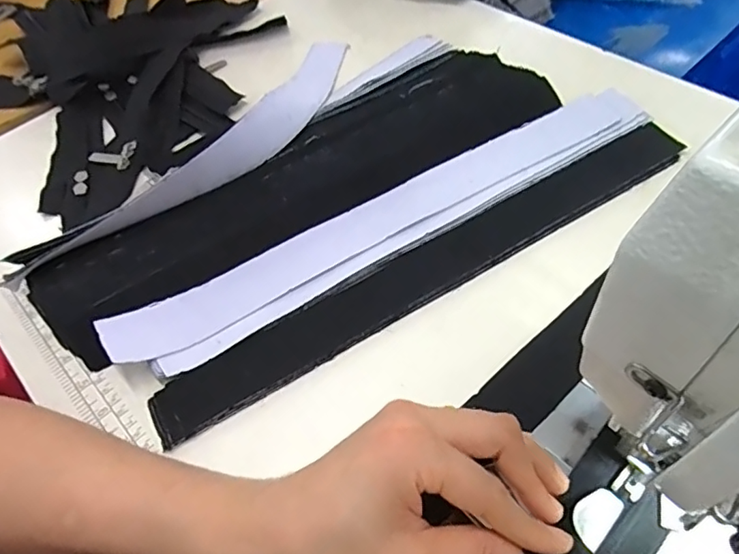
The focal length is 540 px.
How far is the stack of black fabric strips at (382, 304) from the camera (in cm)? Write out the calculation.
Opposite edges: (155, 423), (667, 138)
Actual span ≈ 38.8 cm
Span in the image = √((667 - 155)² + (423 - 138)²) = 586 px
Depth = focal length × actual span / span in the image = 540 × 38.8 / 586 = 35.8 cm
